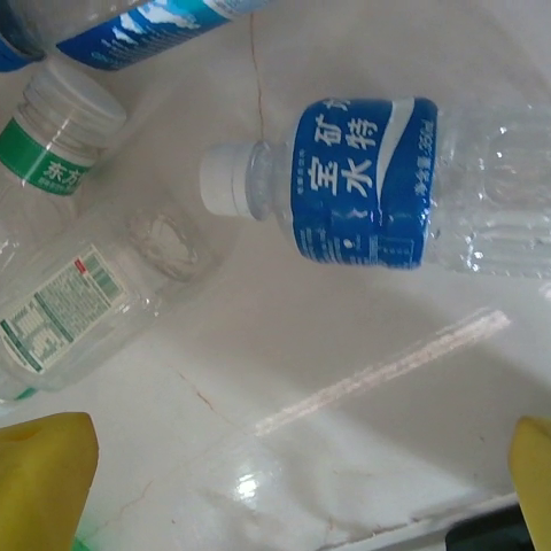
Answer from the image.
sideways and vertical correction to aim the gripper at the blue-labelled bottle at [416, 189]? A rough figure will do.
=> right by 4 centimeters; up by 3 centimeters
The green-labelled bottle at [47, 310] sideways from the fingers: how far? A rough figure will do.
=> left by 11 centimeters
How much reach is still needed along the approach axis to get level with the blue-labelled bottle at [416, 189]? A rough figure will do.
=> 7 centimeters
